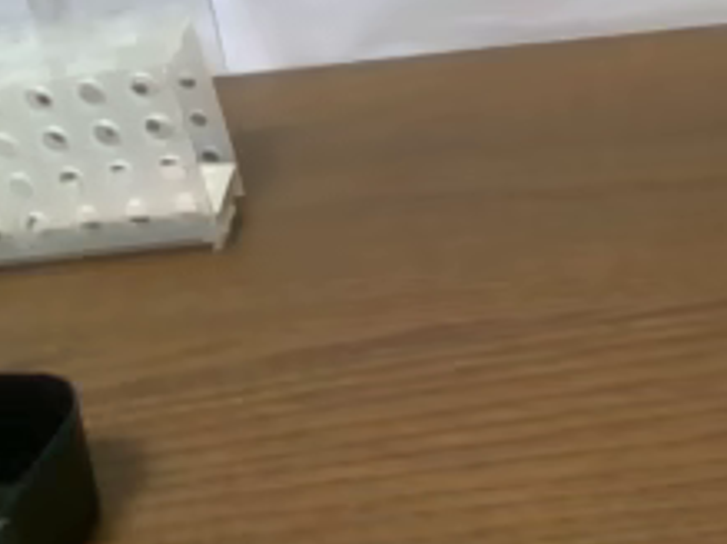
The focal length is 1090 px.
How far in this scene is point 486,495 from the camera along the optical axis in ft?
1.107

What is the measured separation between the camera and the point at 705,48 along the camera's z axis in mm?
571

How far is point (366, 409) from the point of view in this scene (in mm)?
385

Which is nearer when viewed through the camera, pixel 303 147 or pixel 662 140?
pixel 662 140

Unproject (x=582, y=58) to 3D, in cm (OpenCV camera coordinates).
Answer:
(12.2, -11.8, 58.8)

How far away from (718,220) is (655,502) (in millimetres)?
158

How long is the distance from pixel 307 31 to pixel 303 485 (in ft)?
1.137

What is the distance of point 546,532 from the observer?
0.320m

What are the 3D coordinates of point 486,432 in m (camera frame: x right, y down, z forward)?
(0.042, 0.053, 0.362)

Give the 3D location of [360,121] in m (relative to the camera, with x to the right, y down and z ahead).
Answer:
(0.001, -0.079, 0.576)

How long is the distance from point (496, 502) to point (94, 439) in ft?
0.496

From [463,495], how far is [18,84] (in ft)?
0.846

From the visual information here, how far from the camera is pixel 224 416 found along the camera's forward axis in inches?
15.72

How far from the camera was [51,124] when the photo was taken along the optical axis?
0.478 m

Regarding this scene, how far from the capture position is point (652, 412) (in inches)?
13.81

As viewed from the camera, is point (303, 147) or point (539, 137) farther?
point (303, 147)

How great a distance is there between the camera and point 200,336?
44.4 cm

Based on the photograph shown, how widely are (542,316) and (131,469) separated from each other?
0.503 ft

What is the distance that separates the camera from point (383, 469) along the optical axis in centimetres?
35.8

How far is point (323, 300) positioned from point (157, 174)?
0.316ft
